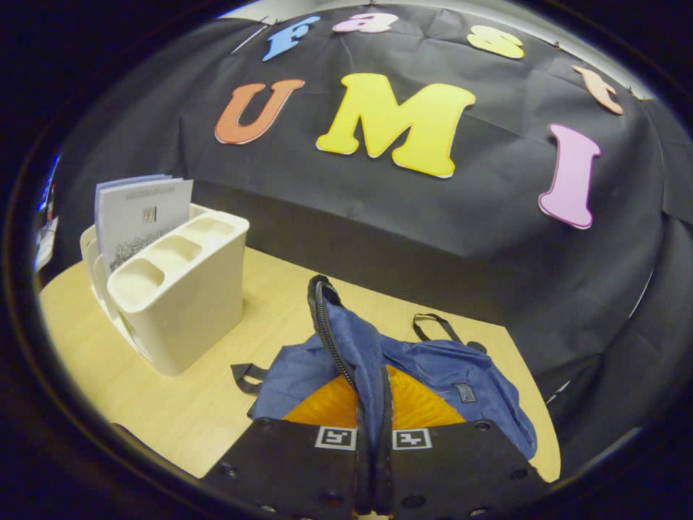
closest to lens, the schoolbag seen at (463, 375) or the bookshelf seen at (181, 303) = The bookshelf.
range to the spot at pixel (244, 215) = 701 millimeters.
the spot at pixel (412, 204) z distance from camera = 536 millimeters.
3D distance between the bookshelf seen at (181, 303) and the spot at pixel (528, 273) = 723 millimeters.
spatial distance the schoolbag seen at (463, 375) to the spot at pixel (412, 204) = 431 millimeters.
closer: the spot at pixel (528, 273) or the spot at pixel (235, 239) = The spot at pixel (235, 239).
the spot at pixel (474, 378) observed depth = 283 millimeters.
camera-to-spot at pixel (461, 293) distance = 561 millimeters.
